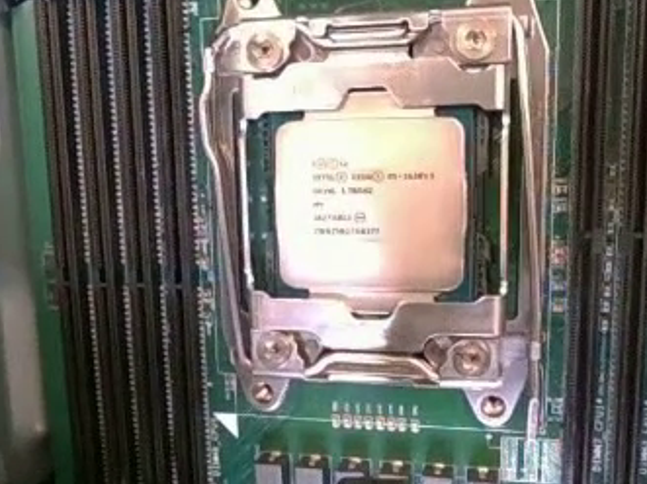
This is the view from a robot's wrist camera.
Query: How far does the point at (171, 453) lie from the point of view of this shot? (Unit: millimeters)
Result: approx. 200 mm
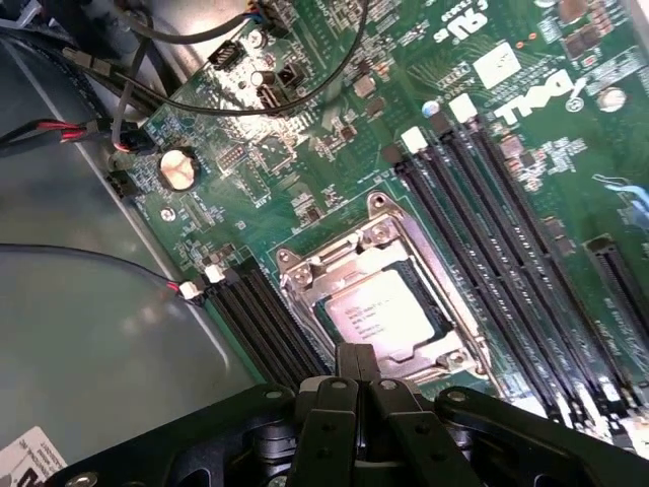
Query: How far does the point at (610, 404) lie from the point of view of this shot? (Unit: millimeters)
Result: approx. 172 mm
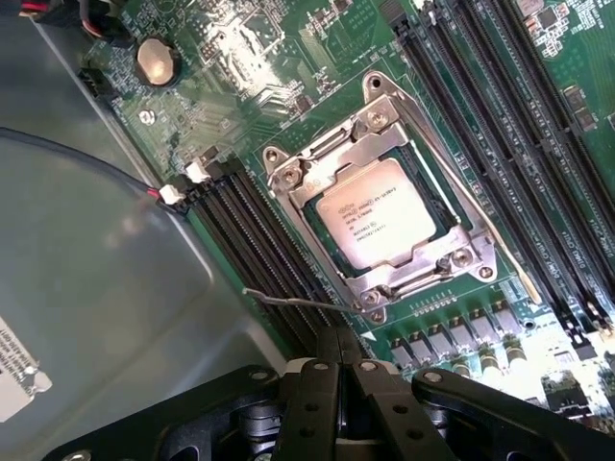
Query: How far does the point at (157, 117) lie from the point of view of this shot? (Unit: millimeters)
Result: approx. 192 mm
